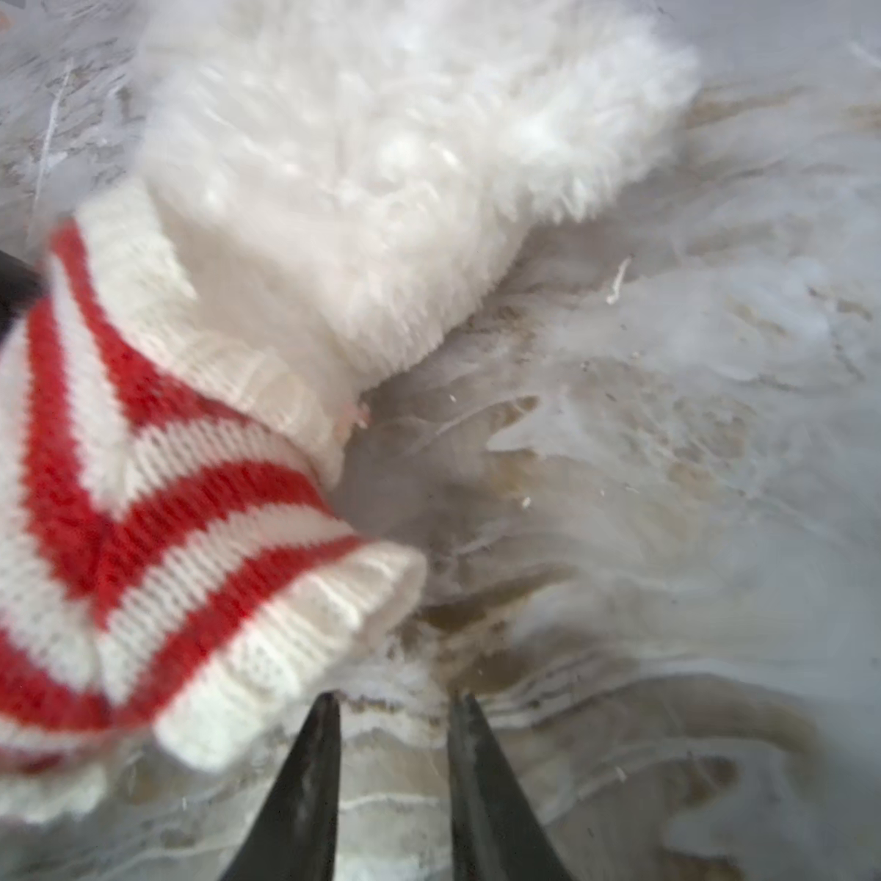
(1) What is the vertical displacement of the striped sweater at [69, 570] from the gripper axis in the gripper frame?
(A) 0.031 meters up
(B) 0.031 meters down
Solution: (A)
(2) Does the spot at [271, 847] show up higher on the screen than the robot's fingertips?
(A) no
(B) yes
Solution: (A)
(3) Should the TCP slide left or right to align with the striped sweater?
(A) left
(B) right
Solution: (A)
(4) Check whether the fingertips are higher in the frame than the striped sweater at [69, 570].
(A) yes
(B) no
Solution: (B)
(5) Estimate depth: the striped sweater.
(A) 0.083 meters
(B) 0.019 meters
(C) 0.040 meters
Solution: (A)
